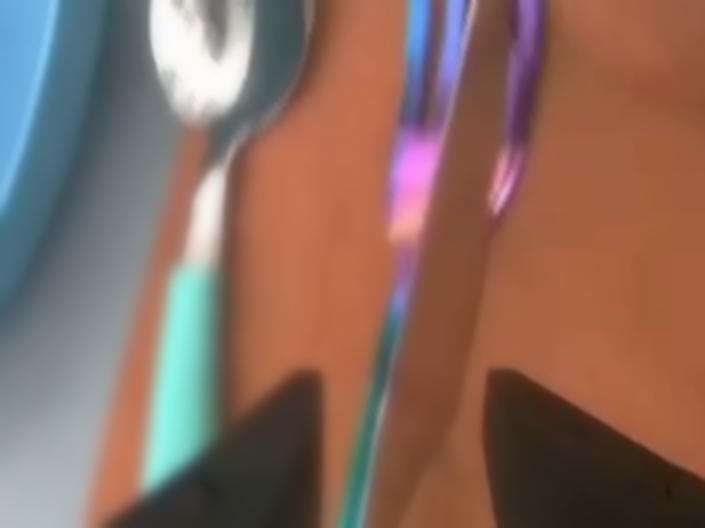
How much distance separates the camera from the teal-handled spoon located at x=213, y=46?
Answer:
15.3 centimeters
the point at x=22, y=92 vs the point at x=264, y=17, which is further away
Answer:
the point at x=22, y=92
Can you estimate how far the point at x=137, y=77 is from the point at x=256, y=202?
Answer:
5.1 centimeters
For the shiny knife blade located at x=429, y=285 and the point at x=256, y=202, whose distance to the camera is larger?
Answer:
the point at x=256, y=202
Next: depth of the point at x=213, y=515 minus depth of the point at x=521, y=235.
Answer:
-6.9 centimeters
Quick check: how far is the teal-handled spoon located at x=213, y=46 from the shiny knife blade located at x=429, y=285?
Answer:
6.4 centimeters
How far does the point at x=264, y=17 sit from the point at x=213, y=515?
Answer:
10.9 centimeters
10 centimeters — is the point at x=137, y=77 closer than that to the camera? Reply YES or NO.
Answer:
NO
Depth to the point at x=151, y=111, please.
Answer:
18.2 centimeters
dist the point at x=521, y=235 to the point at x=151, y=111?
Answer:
9.5 centimeters
